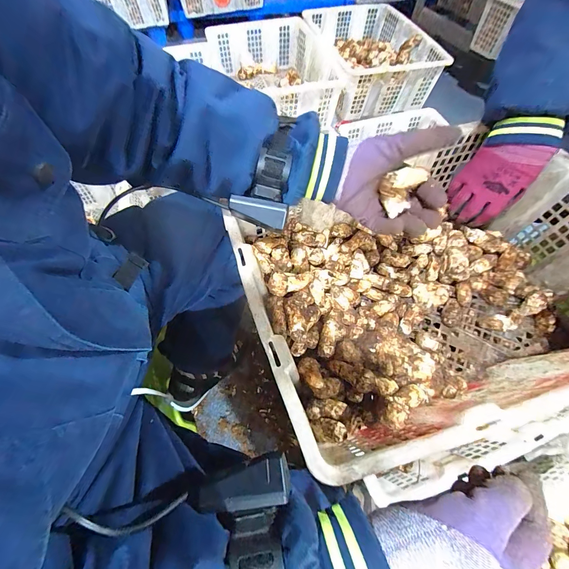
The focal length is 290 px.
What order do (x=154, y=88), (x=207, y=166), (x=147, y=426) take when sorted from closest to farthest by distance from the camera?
(x=154, y=88) < (x=207, y=166) < (x=147, y=426)

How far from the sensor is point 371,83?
2.852 feet

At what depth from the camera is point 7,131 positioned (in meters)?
0.146

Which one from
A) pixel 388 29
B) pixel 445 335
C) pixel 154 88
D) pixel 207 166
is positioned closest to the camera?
pixel 154 88

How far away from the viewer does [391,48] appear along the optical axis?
100.6 cm

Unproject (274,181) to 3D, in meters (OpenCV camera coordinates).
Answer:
(-0.012, -0.114, 0.315)

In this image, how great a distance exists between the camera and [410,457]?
0.250m

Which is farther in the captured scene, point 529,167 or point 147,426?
point 529,167

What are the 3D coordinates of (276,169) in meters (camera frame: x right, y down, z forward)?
(-0.010, -0.122, 0.303)

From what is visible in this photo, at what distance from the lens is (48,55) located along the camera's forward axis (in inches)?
6.91

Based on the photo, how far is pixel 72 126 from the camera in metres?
0.203

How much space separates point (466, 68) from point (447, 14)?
0.781ft

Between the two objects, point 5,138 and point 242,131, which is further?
point 242,131

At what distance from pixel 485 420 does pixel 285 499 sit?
18.3cm

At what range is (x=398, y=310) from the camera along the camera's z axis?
18.35 inches

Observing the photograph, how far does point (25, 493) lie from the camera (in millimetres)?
126

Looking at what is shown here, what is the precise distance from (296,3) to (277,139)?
5.790 ft

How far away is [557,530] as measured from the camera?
1.457 ft

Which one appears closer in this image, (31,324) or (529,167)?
(31,324)

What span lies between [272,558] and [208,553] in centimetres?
4.2

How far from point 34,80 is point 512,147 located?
1.701 ft

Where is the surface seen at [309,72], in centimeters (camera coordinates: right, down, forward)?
(8.5, -77.2, 103.7)

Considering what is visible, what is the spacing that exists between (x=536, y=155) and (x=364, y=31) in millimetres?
1025
